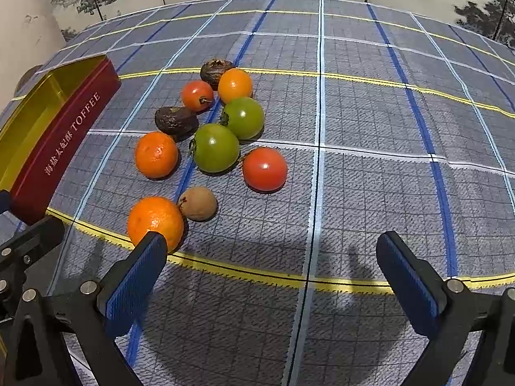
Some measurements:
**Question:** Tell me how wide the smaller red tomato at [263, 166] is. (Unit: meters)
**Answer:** Measured across, the smaller red tomato at [263, 166] comes to 0.031 m.

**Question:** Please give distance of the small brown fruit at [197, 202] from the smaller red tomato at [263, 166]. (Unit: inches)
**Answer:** The segment joining the small brown fruit at [197, 202] and the smaller red tomato at [263, 166] has a length of 2.0 in.

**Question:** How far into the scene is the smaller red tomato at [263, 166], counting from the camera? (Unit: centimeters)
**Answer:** Along the camera's viewing axis, the smaller red tomato at [263, 166] is 16.7 cm out.

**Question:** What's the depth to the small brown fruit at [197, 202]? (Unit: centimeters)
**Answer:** The camera is separated from the small brown fruit at [197, 202] by 15.7 cm.

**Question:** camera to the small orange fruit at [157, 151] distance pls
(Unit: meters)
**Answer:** The estimated depth of the small orange fruit at [157, 151] from the camera is 0.179 m.

